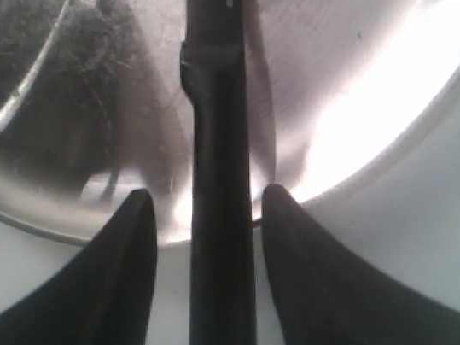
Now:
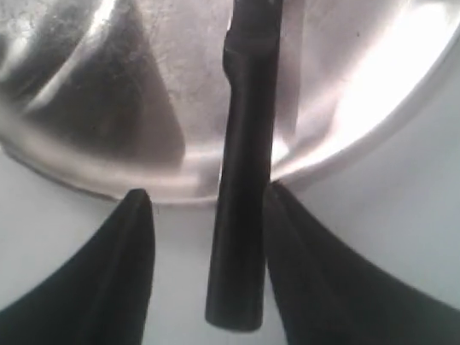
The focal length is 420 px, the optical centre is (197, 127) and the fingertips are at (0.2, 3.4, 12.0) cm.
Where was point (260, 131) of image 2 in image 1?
[233, 167]
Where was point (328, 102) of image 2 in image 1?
[319, 119]
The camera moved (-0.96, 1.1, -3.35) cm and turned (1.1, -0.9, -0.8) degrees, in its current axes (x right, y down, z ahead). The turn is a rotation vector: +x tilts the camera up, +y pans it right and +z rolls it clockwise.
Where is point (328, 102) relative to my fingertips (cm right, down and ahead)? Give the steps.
Match in image 1: (319, 119)
Lens distortion: small
Without the rotation = (319, 119) rotated by (-1.1, 0.9, 0.8) degrees = (326, 129)
Parallax in y = 129 − 102 = 27 px
Pixels from centre = 129 − 127 = 2 px
Depth = (focal length × move down − pixels from centre × move ahead) / parallax = (420 × 1.1 − 2 × (-3.35)) / 27 = (462 − (-6.7)) / 27 = 468.7 / 27 = 17.4 cm
Right of the camera = (x − centre x) × depth / focal length = (328 − 197) × 17.4 / 420 = 5.4 cm
Down from the camera = (y − centre y) × depth / focal length = (102 − 127) × 17.4 / 420 = -1.0 cm
Offset = (right, down, depth) − fingertips = (5.4, -1.0, 17.4) − (0.2, 3.4, 12.0) = (5.2, -4.4, 5.4) cm
Between the fingers? no
